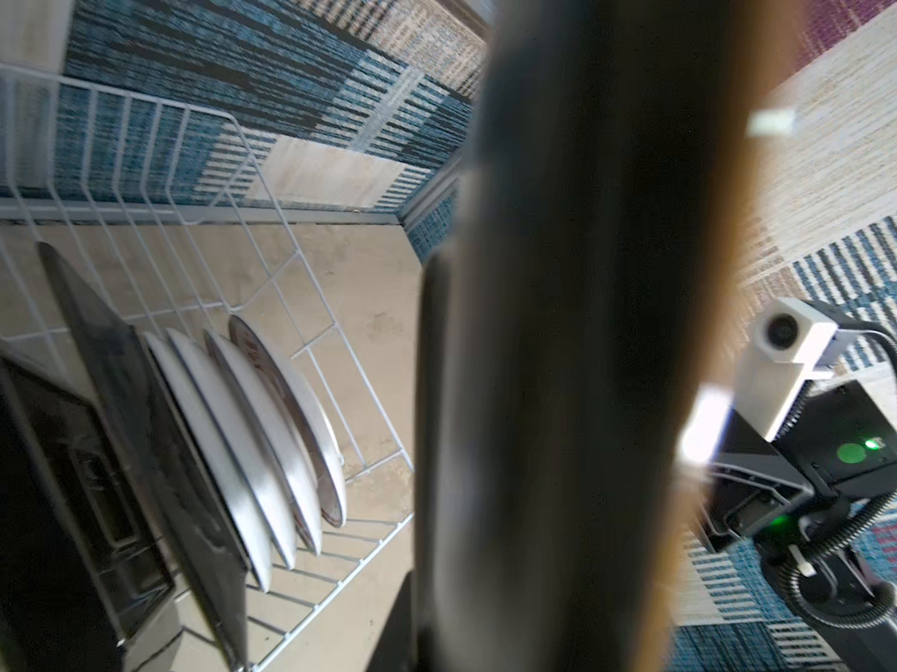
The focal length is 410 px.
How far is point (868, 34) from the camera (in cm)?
48.5
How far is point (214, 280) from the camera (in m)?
0.485
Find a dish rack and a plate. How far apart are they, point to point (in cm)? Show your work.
Dish rack: at (26, 150), depth ≈ 35.9 cm
Plate: at (293, 394), depth ≈ 29.1 cm
Offset in the image plane ≈ 32.4 cm
Depth offset = 35.9 - 29.1 = 6.8 cm
Total distance = √(offset in the image plane² + depth offset²) = √(32.4² + 6.8²) = 33.1 cm
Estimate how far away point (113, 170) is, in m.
0.421
